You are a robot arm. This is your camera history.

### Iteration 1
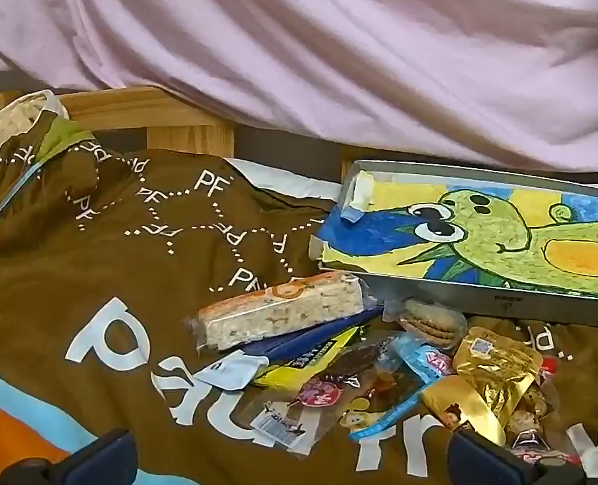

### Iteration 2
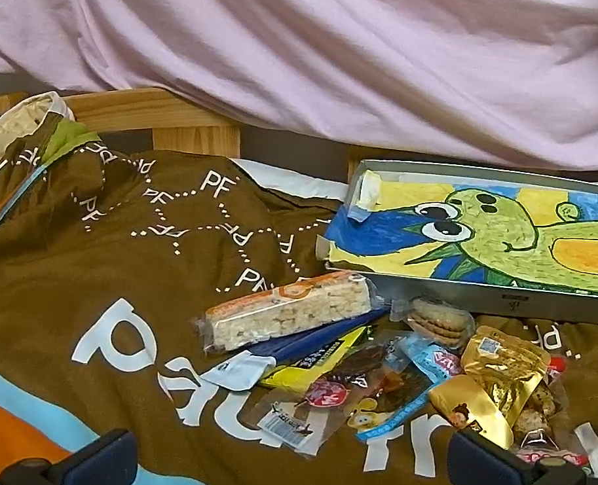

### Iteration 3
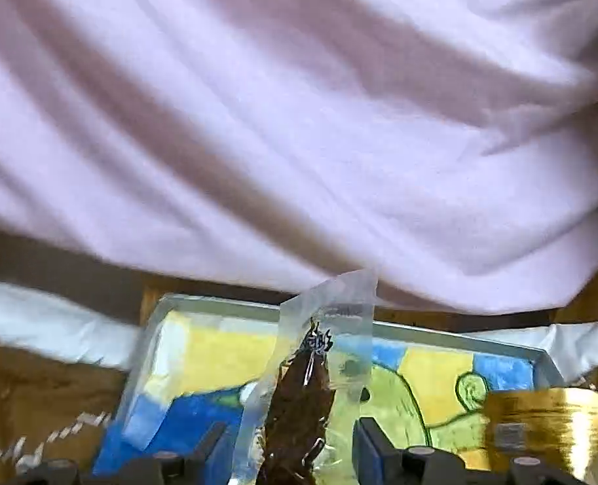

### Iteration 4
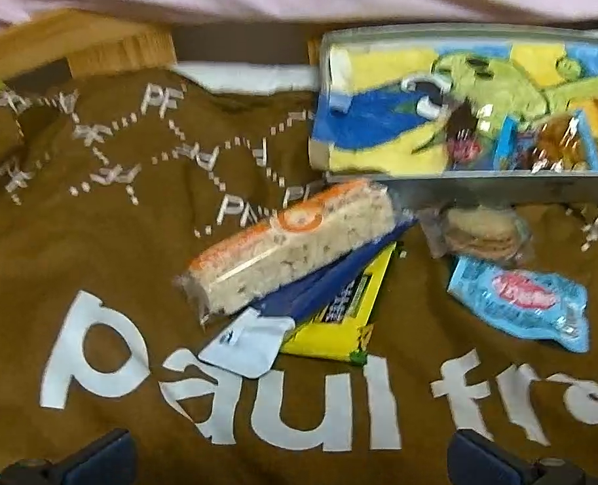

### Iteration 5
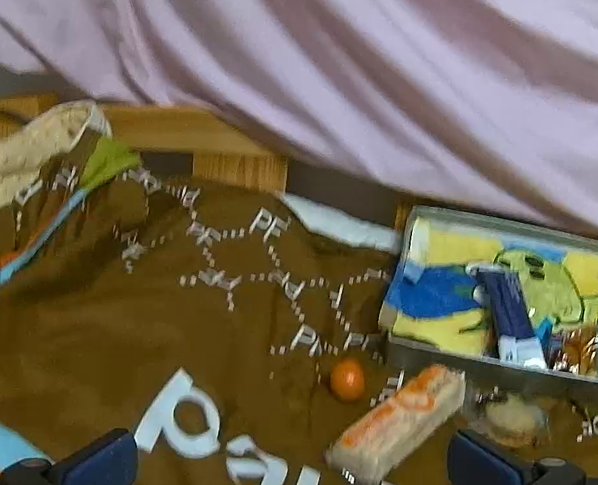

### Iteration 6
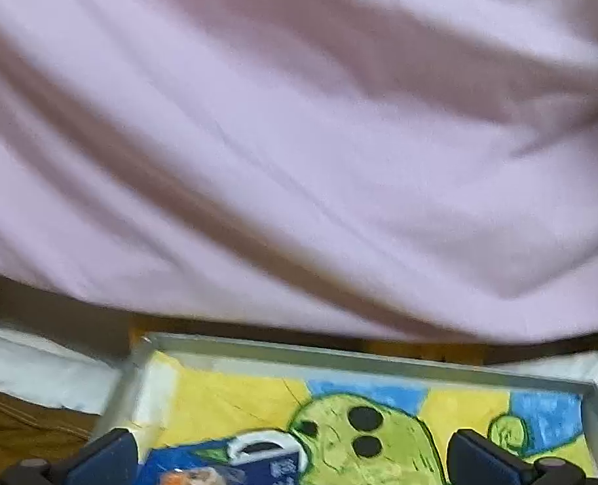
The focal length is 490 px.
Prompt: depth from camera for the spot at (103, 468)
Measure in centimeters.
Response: ~10.2 centimetres

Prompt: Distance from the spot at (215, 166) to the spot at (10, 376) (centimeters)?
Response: ~21.0 centimetres

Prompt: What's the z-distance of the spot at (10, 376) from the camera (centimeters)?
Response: ~29.7 centimetres

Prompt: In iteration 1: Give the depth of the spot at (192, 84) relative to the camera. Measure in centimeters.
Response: ~58.4 centimetres

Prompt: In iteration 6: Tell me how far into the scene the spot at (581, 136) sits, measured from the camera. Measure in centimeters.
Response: ~39.5 centimetres

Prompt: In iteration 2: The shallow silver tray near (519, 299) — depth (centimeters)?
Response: ~38.8 centimetres

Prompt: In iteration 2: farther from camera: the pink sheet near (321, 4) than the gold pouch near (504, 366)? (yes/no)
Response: Yes

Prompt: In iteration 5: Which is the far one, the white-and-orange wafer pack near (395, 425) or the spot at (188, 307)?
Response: The spot at (188, 307)

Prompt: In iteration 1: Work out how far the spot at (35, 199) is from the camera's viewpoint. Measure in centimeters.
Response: ~41.5 centimetres

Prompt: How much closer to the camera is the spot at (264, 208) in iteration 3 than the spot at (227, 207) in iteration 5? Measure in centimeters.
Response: 15.2 centimetres

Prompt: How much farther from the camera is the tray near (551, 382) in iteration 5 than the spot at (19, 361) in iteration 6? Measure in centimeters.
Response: 5.7 centimetres

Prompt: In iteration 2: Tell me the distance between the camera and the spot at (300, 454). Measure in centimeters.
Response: ~25.7 centimetres

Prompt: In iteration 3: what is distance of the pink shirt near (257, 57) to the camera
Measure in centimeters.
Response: ~35.7 centimetres

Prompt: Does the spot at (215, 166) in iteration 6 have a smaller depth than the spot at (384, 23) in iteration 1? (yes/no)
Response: Yes

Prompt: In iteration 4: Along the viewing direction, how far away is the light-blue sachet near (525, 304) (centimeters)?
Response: ~26.7 centimetres

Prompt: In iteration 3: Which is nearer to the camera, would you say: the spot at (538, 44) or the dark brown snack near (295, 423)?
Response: The dark brown snack near (295, 423)

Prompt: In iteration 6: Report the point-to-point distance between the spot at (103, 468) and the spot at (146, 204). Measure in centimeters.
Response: ~22.2 centimetres

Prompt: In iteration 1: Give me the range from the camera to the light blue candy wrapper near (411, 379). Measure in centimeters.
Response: ~33.9 centimetres

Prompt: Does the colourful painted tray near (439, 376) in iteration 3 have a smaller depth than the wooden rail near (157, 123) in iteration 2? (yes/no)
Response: Yes

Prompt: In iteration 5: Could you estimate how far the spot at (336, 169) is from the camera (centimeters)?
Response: ~58.1 centimetres

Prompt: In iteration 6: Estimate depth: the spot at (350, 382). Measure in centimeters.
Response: ~34.4 centimetres

